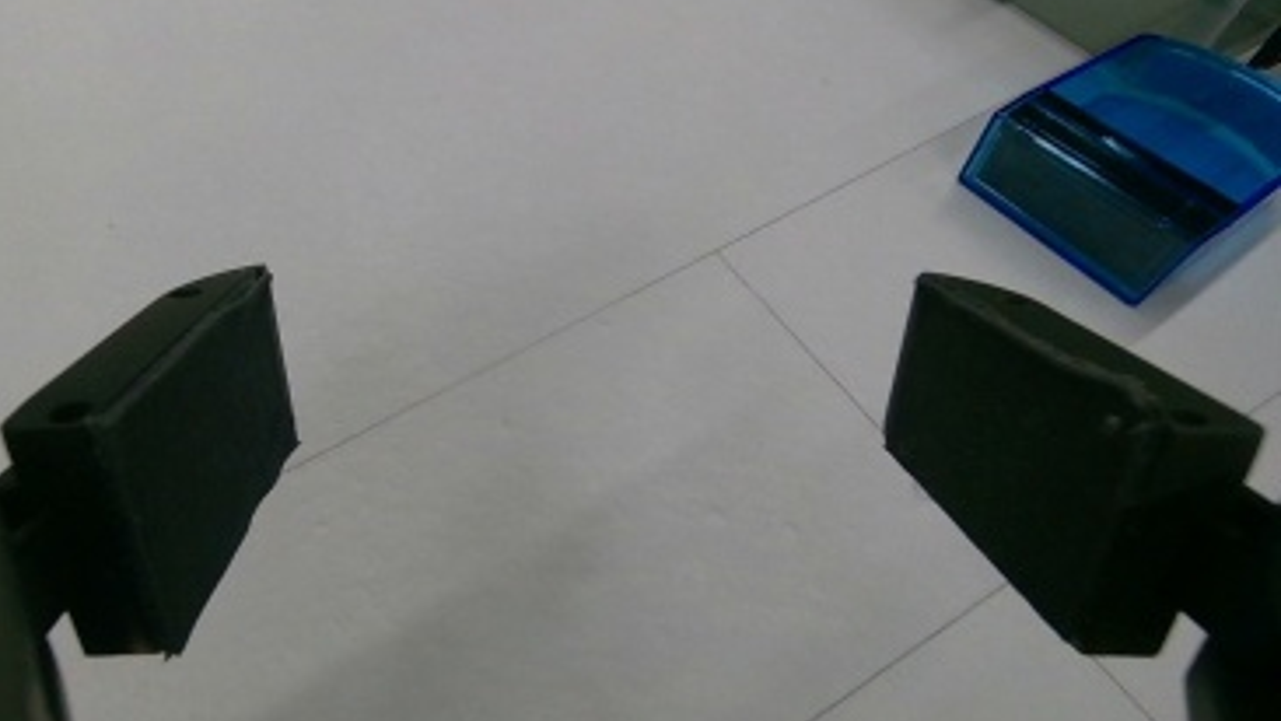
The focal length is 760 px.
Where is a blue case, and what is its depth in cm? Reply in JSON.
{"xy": [1128, 159], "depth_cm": 16.4}
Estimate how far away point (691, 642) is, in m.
0.139
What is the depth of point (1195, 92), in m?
0.182
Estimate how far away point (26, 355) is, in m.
0.180
